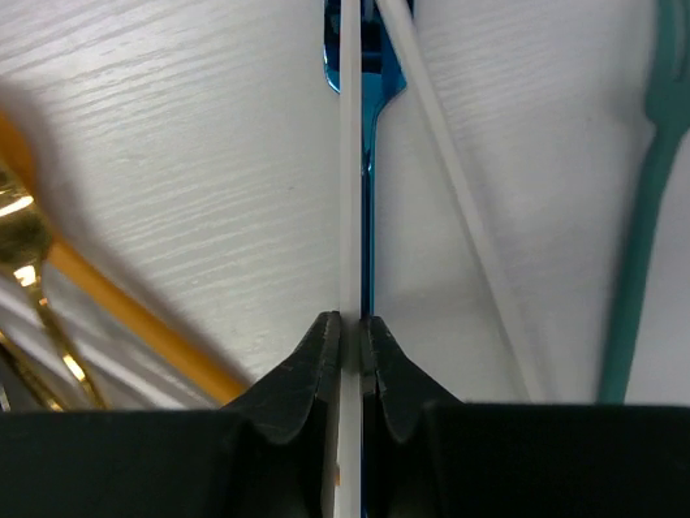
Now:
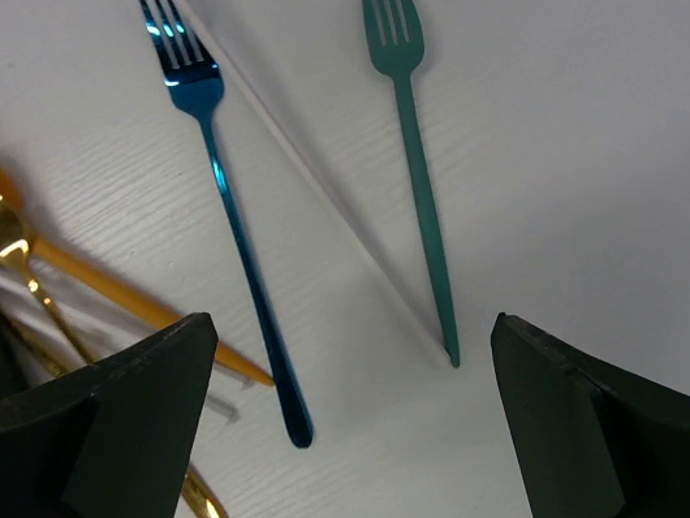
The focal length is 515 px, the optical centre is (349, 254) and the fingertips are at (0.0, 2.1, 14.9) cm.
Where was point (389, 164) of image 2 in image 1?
[591, 241]
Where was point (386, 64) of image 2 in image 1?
[660, 107]
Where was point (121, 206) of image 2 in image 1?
[191, 211]
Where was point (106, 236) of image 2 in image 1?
[158, 249]
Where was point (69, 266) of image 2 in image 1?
[96, 287]
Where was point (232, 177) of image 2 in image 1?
[383, 197]
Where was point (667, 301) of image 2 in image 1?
out of view
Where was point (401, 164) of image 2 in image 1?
[608, 245]
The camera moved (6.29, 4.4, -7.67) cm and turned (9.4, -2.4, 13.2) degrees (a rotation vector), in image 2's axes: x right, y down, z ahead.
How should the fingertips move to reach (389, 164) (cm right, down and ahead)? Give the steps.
Match in image 1: (591, 241)
Lens distortion: small
With the camera's turn undone = (591, 241) rotated by (-9.4, 2.4, -13.2) degrees = (618, 267)
Disparity in x = 618 − 389 = 229 px
Pixels from centre = 618 − 349 = 269 px
Depth = (focal length × move right − pixels from centre × move ahead) / disparity = (515 × 6.29 − 269 × (-7.67)) / 229 = (3239.35 − (-2063.23)) / 229 = 5302.58 / 229 = 23.2 cm
Right of the camera = (x − centre x) × depth / focal length = (389 − 349) × 23.2 / 515 = 1.8 cm
Down from the camera = (y − centre y) × depth / focal length = (164 − 254) × 23.2 / 515 = -4.1 cm
From the fingertips = (right, down, depth) − fingertips = (1.8, -4.1, 23.2) − (0.0, 2.1, 14.9) = (1.8, -6.2, 8.3) cm
Would the fingertips close on that exact spot? no
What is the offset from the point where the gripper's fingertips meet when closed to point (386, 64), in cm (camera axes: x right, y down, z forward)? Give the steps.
Match in image 1: (660, 107)
Lens distortion: small
With the camera's turn undone = (660, 107) rotated by (-9.4, 2.4, -13.2) degrees = (644, 125)
Disparity in x = 644 − 386 = 258 px
Pixels from centre = 644 − 349 = 295 px
Depth = (focal length × move right − pixels from centre × move ahead) / disparity = (515 × 6.29 − 295 × (-7.67)) / 258 = (3239.35 − (-2262.65)) / 258 = 5502 / 258 = 21.3 cm
Right of the camera = (x − centre x) × depth / focal length = (386 − 349) × 21.3 / 515 = 1.5 cm
Down from the camera = (y − centre y) × depth / focal length = (64 − 254) × 21.3 / 515 = -7.9 cm
From the fingertips = (right, down, depth) − fingertips = (1.5, -7.9, 21.3) − (0.0, 2.1, 14.9) = (1.5, -10.0, 6.4) cm
Would the fingertips close on that exact spot? no
